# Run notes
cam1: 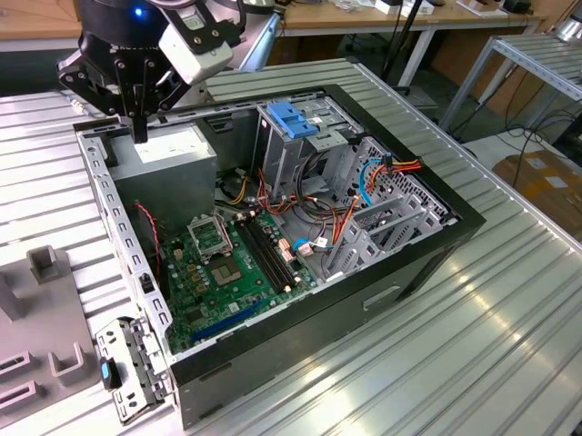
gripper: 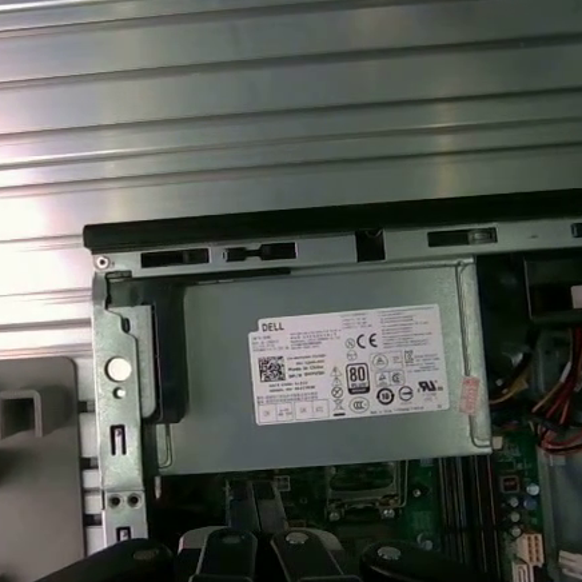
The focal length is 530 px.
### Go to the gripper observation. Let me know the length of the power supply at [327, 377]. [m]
The maximum extent of the power supply at [327, 377] is roughly 0.119 metres.

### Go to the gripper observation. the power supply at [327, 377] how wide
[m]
A grasp on the power supply at [327, 377] requires a jaw opening of about 0.080 metres.

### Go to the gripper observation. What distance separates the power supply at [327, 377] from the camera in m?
The distance between the camera and the power supply at [327, 377] comes out to 0.212 metres.

